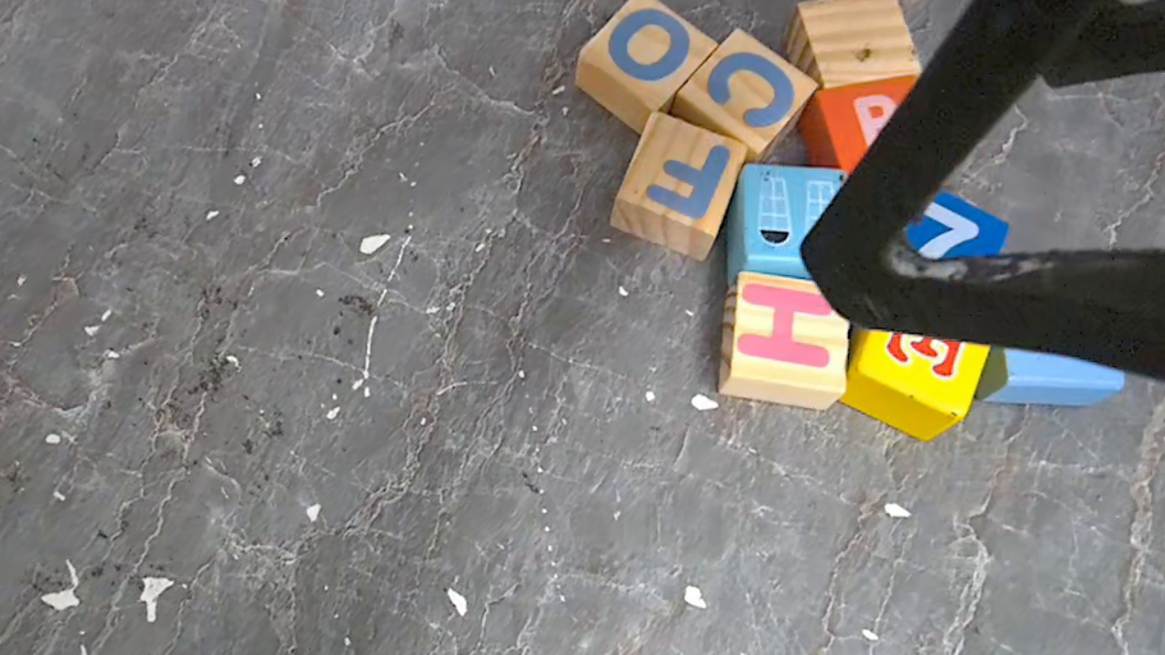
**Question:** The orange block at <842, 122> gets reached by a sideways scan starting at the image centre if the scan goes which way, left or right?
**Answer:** right

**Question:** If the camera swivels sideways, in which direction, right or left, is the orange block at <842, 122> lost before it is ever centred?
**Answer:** left

